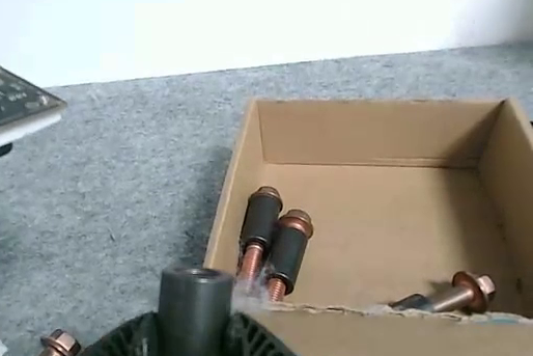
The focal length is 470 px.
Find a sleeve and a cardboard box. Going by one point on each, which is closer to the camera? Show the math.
Sleeve: pixel (186, 299), depth ≈ 11.8 cm
Cardboard box: pixel (367, 345), depth ≈ 19.3 cm
Comparison: 11.8 < 19.3
Answer: sleeve
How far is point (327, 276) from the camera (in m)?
0.247
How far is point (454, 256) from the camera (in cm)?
24.9
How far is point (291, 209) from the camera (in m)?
0.288
